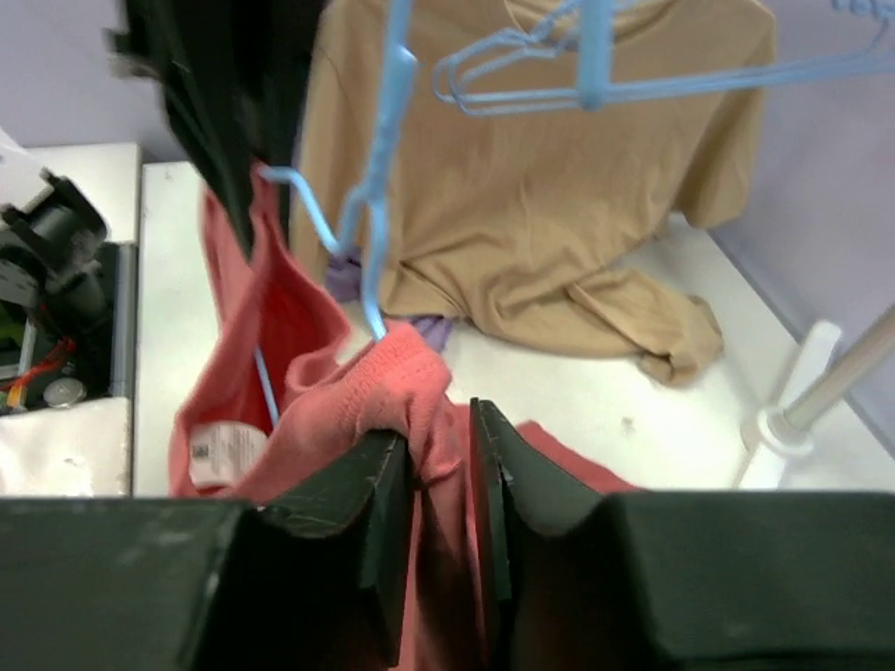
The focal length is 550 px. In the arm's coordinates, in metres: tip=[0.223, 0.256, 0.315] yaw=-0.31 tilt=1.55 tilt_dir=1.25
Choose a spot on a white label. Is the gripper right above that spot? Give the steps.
White label: at (225, 448)
Where the gripper would land: (385, 644)
Gap right in the picture ≈ -0.073 m
Gap up in the picture ≈ 0.018 m
Picture right, in the arm's axes = (cos(yaw), sin(yaw)) = (cos(-0.31), sin(-0.31)) = (0.952, -0.305)
Picture up, in the arm's axes = (-sin(yaw), cos(yaw)) = (0.305, 0.952)
Move = gap right · picture right + gap up · picture up = -0.073 · (0.952, -0.305) + 0.018 · (0.305, 0.952) = (-0.064, 0.039) m
New position = tip + move = (0.223, 0.256) + (-0.064, 0.039) = (0.159, 0.295) m
Length of the move = √((-0.064)² + 0.039²) = 0.075 m
Lined up (within 0.02 m)? 0.075 ≥ 0.02, so no
